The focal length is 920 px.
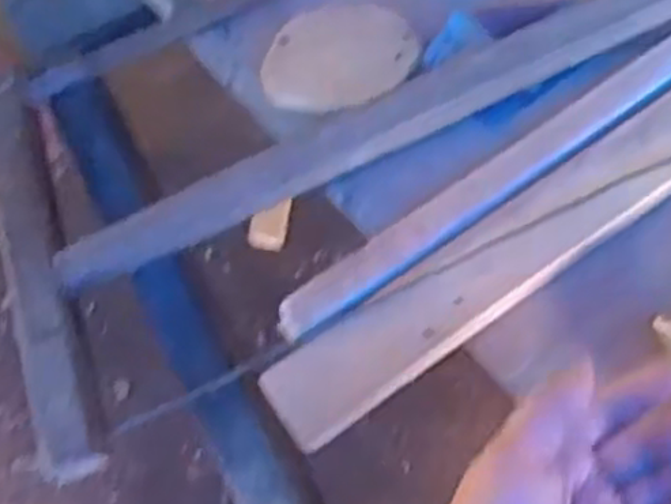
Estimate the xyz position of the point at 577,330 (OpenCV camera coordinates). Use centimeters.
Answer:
(14.7, 4.8, 54.6)

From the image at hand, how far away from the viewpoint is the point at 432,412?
66.6cm

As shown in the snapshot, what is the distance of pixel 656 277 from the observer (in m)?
0.542

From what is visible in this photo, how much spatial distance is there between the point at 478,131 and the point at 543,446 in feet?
0.927

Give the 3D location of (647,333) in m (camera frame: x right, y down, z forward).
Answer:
(0.189, 0.050, 0.542)

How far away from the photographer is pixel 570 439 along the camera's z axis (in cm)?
38.5

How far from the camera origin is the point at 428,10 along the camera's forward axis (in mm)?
631

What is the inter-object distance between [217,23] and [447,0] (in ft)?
0.554

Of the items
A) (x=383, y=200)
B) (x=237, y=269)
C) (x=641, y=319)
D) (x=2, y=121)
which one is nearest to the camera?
(x=641, y=319)

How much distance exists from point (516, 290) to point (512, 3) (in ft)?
0.701

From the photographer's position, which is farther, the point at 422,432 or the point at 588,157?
the point at 422,432

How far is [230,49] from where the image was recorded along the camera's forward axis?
0.666 meters

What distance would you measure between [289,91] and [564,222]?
8.25 inches

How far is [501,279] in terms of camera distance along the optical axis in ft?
1.787

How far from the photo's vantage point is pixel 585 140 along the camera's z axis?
0.568 meters

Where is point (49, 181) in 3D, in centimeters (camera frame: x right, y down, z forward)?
(-19.5, -5.0, 66.7)

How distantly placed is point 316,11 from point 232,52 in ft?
0.221

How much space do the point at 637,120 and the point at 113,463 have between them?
952mm

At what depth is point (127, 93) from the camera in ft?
4.282

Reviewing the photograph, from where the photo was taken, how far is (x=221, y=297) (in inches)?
54.72

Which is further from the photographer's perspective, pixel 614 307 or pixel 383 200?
pixel 383 200

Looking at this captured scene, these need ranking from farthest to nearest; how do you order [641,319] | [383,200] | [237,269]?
1. [237,269]
2. [383,200]
3. [641,319]
